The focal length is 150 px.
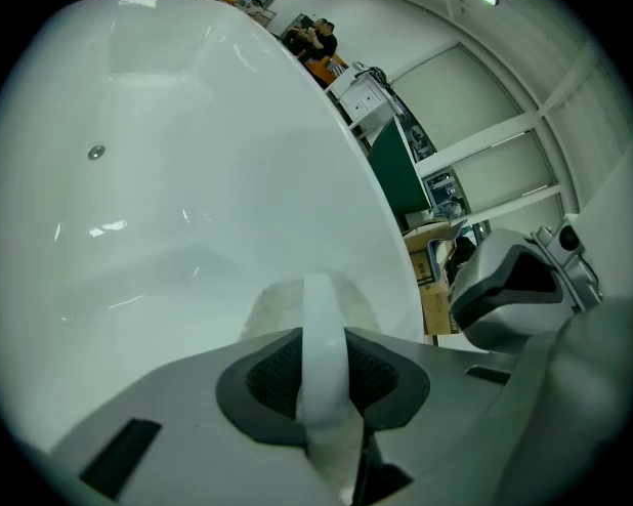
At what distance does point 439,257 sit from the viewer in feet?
5.00

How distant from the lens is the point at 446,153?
1503 mm

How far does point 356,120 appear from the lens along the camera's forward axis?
179.3 cm

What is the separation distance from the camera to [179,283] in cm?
29.9

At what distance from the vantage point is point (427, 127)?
165.6 centimetres

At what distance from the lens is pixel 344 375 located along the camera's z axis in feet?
0.27

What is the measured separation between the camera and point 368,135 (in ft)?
6.97

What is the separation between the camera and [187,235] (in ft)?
1.13

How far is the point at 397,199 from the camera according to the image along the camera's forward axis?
1.81m
